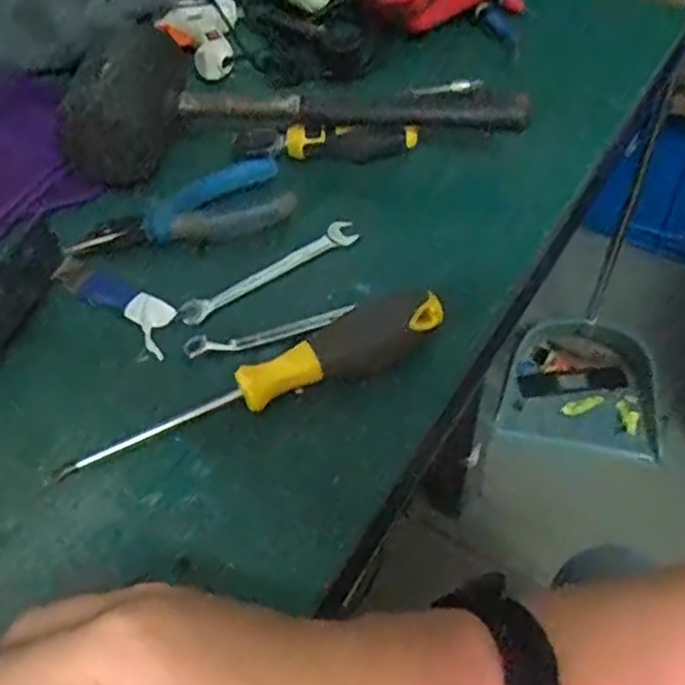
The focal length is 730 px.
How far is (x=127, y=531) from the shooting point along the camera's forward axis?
13.12 inches

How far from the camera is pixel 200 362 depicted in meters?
0.39

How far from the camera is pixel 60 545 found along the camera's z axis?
12.95 inches

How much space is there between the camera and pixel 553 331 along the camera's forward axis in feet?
4.97

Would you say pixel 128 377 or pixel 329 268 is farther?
pixel 329 268

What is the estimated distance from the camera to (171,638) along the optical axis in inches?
8.49

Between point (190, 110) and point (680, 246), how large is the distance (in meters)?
1.59

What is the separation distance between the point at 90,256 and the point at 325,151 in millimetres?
174

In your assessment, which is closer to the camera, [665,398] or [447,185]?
[447,185]

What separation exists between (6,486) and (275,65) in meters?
0.41

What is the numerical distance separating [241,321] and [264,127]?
158 mm

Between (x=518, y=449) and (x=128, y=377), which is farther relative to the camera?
(x=518, y=449)

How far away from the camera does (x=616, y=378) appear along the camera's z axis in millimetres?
1442

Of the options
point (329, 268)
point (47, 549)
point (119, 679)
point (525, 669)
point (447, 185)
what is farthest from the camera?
point (447, 185)

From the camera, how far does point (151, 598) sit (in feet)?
0.75

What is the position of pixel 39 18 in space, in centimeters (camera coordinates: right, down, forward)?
(-23.9, -25.6, 57.8)

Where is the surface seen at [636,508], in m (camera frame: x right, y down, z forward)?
(0.536, 0.302, 1.333)

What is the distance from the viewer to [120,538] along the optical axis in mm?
331

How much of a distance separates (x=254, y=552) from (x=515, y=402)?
108.4 cm

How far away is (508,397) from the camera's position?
4.404 ft

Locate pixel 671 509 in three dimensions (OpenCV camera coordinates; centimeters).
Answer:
(59.4, 30.1, 132.1)

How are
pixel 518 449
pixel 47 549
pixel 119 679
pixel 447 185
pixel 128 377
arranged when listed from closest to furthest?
1. pixel 119 679
2. pixel 47 549
3. pixel 128 377
4. pixel 447 185
5. pixel 518 449

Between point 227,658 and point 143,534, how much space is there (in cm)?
12.9
